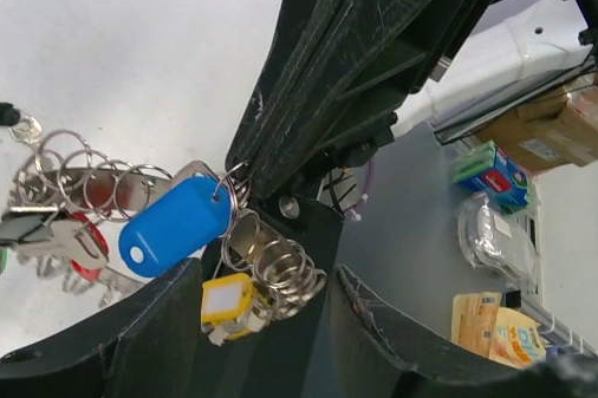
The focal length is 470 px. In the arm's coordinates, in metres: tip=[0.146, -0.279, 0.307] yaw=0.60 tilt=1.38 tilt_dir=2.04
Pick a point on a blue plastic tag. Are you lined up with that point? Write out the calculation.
Blue plastic tag: pixel (188, 217)
Going straight down, the gripper lands at: (60, 368)
Error right in the picture ~ -0.027 m, after correcting for the viewing angle (in raw pixels, the point is right of the landing spot)
Error up in the picture ~ 0.012 m
Picture right, in the arm's axes = (cos(yaw), sin(yaw)) = (cos(0.60), sin(0.60)) = (0.825, 0.565)
Picture up, in the arm's axes = (-sin(yaw), cos(yaw)) = (-0.565, 0.825)
Move = error right * picture right + error up * picture up = -0.027 * (0.825, 0.565) + 0.012 * (-0.565, 0.825) = (-0.029, -0.005) m
Target = tip + move = (0.146, -0.279) + (-0.029, -0.005) = (0.117, -0.284) m
Distance to move = sqrt((-0.029)**2 + (-0.005)**2) = 0.029 m
Lined up (within 0.02 m)? 0.029 >= 0.02, so no
